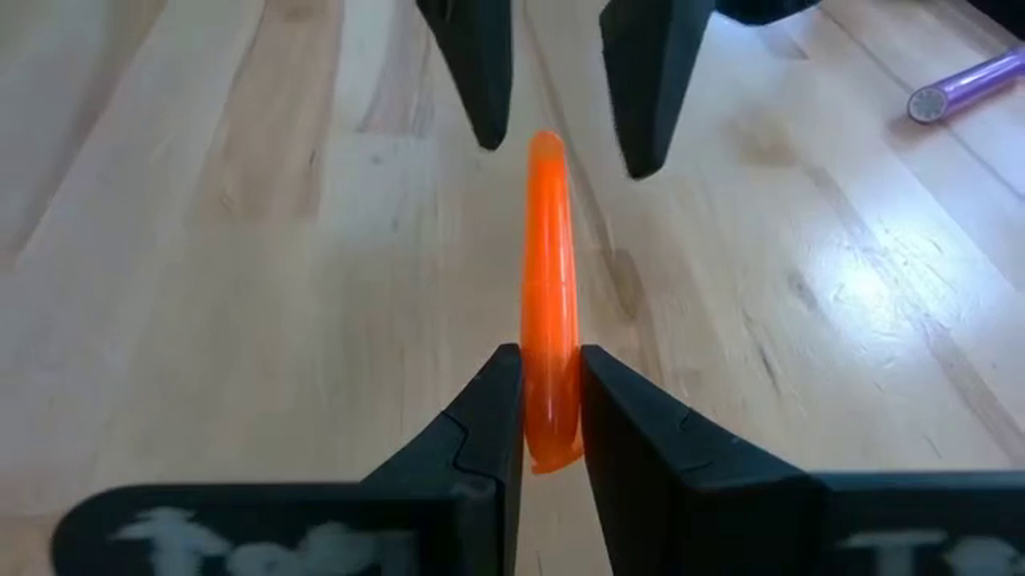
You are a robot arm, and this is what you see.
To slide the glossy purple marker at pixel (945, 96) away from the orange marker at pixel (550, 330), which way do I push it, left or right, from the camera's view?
right
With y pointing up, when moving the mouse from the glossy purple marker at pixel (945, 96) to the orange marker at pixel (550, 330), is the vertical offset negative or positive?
negative
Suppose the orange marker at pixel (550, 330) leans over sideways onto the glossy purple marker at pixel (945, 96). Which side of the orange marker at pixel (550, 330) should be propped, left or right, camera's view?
right
